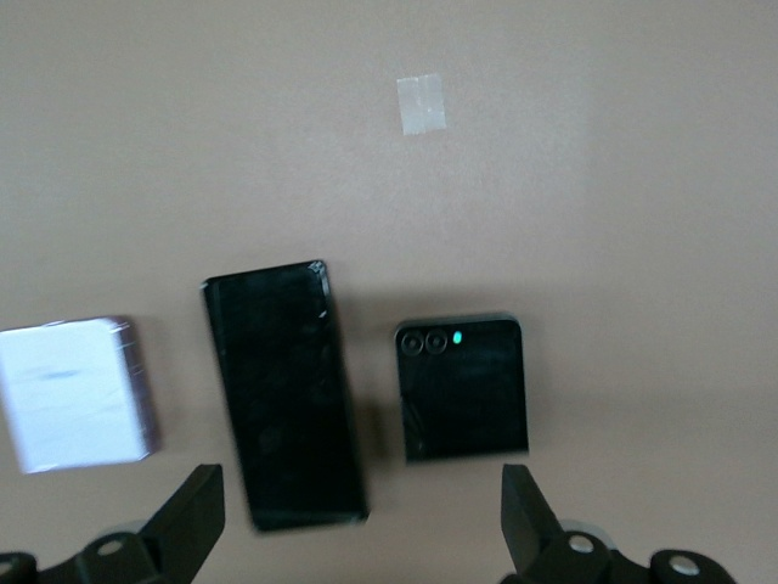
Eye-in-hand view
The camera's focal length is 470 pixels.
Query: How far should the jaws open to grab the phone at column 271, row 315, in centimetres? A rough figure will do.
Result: 7 cm.
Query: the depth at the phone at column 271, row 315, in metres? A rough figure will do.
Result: 0.26 m.
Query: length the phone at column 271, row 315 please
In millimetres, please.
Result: 155 mm.
